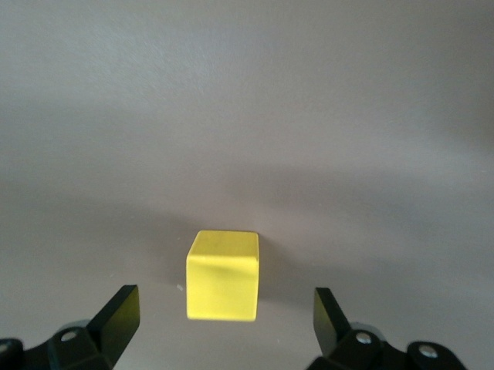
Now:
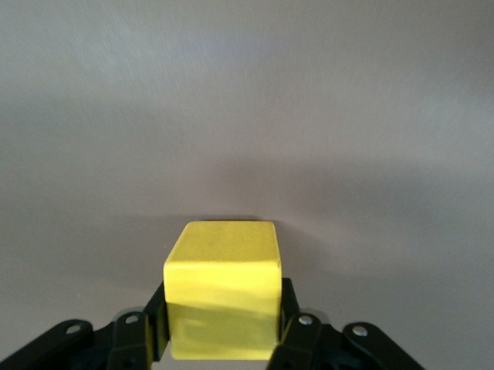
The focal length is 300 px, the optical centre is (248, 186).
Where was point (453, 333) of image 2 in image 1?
[391, 306]
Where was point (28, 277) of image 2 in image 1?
[74, 261]
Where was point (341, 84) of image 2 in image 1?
[308, 124]
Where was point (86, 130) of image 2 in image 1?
[123, 153]
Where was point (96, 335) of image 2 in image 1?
on the gripper
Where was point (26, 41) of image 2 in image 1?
[84, 89]
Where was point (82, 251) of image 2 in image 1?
[116, 242]
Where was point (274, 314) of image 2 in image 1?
[257, 282]
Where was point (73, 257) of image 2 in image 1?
[109, 246]
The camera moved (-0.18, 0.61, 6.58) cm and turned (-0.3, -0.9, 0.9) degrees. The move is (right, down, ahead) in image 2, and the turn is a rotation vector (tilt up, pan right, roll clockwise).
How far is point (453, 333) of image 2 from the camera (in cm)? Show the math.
Match in image 1: (391, 306)
Lens distortion: small
Without the rotation = (391, 306) rotated by (0.3, 0.9, -0.9) degrees = (398, 303)
Parallax in x = 398 - 453 = -55 px
Pixels from centre = 398 - 248 = 150 px
Depth = (focal length * move right - pixels from centre * move ahead) / parallax = (300 * (-0.18) - 150 * 6.58) / (-55) = (-54 - 987) / (-55) = -1041 / (-55) = 18.9 cm
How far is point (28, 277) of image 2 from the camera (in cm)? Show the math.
Match in image 1: (74, 261)
Lens distortion: small
Without the rotation = (74, 261) rotated by (0.3, 0.9, -0.9) degrees = (82, 261)
Parallax in x = 82 - 28 = 54 px
Pixels from centre = 82 - 248 = -166 px
Depth = (focal length * move right - pixels from centre * move ahead) / parallax = (300 * (-0.18) - (-166) * 6.58) / 54 = (-54 - (-1092.28)) / 54 = 1038.28 / 54 = 19.2 cm
